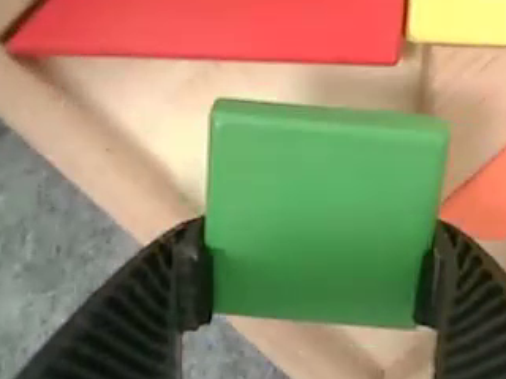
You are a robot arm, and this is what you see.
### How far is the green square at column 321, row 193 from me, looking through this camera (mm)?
It's roughly 111 millimeters from the lens.

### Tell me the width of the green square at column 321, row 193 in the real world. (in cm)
Around 3.6 centimeters across.

